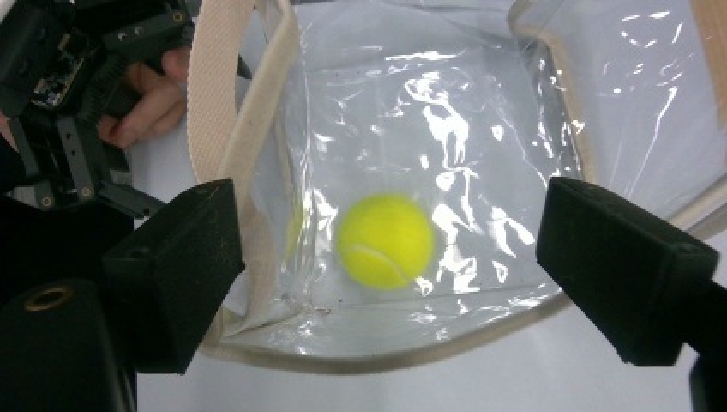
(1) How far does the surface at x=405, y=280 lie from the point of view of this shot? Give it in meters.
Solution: 0.292 m
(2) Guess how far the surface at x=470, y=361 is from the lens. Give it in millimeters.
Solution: 284 mm
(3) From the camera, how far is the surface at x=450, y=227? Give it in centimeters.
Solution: 30.0 cm
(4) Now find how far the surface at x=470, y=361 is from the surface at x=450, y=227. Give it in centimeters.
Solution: 10.4 cm
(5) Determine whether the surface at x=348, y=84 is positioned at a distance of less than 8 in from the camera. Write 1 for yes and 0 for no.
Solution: 0
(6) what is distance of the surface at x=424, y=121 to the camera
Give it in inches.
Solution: 12.4 in
